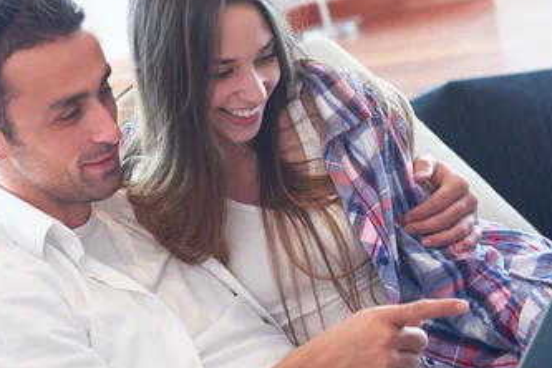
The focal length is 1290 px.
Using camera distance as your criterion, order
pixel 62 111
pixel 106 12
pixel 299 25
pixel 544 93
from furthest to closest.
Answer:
pixel 106 12 > pixel 544 93 > pixel 299 25 > pixel 62 111

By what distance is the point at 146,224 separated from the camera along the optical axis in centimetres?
180

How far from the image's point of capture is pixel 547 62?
3.92 metres

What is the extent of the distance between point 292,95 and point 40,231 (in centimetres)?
46

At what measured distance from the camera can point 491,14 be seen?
515cm

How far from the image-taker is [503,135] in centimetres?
255

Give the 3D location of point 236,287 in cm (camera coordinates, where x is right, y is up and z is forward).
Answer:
(-5, -14, 177)

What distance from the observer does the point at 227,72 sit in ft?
5.90

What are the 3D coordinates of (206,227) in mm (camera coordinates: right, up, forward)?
(-96, -61, 1781)

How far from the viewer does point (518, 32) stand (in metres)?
4.59

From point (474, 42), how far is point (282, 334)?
2.98 meters

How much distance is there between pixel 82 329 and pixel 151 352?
0.31 feet

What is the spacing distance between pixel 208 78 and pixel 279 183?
7.5 inches

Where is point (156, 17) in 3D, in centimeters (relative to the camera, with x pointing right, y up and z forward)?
(-17, 23, 180)

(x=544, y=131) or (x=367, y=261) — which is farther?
(x=544, y=131)

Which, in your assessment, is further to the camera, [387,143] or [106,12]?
[106,12]

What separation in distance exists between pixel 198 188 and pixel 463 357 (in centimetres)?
44

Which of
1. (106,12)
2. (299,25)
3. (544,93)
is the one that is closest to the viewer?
(299,25)

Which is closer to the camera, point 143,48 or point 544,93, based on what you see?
point 143,48

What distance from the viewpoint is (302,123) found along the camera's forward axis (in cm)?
191

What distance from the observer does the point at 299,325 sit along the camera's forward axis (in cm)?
183

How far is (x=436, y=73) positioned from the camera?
13.7ft

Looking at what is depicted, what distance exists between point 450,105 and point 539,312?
86 centimetres
